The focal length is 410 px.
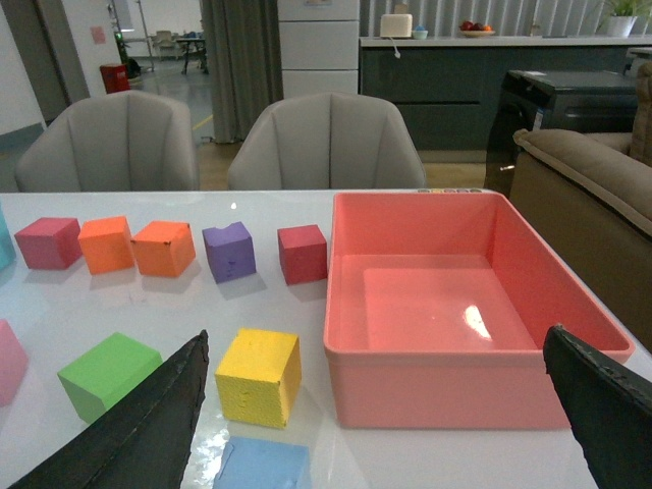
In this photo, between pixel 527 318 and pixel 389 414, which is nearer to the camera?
pixel 389 414

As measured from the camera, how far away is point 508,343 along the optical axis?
1.531ft

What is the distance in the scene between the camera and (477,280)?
57.5 cm

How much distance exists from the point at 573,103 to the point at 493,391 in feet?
5.608

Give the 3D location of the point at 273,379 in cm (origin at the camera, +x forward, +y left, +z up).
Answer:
(34.5, 4.5, -11.1)

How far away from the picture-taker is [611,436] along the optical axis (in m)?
0.078

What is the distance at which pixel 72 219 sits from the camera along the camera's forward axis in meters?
0.618

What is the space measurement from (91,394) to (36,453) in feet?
0.303

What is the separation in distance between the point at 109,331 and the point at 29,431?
138 millimetres

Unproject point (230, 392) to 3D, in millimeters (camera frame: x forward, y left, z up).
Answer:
(360, 85, -128)

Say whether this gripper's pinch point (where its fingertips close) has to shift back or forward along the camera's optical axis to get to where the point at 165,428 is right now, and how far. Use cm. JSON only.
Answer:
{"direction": "back", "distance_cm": 2.1}

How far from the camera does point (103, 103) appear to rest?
3.387 feet

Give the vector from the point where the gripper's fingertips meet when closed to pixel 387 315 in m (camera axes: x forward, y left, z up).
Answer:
(0.416, -0.070, -0.061)

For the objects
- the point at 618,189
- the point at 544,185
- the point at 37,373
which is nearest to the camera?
the point at 37,373

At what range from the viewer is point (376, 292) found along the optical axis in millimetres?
556

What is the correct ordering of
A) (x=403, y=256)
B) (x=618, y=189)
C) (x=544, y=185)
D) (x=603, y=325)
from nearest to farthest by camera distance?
1. (x=603, y=325)
2. (x=403, y=256)
3. (x=618, y=189)
4. (x=544, y=185)

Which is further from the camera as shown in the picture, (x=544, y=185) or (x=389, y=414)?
(x=544, y=185)

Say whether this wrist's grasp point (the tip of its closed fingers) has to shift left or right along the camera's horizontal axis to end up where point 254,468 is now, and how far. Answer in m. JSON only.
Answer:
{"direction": "left", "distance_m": 0.059}

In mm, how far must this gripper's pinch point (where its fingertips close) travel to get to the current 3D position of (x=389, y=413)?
286

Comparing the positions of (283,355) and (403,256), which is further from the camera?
(403,256)

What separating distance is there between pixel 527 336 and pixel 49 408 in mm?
521

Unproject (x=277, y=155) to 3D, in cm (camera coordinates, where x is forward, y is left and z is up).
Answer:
(102.3, 12.3, 23.7)

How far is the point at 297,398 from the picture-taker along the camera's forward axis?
0.407m

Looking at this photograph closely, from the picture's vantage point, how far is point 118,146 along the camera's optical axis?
1.049m

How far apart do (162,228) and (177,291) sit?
3.86 inches

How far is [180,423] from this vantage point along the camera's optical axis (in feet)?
0.279

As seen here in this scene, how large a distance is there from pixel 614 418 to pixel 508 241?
1.682 feet
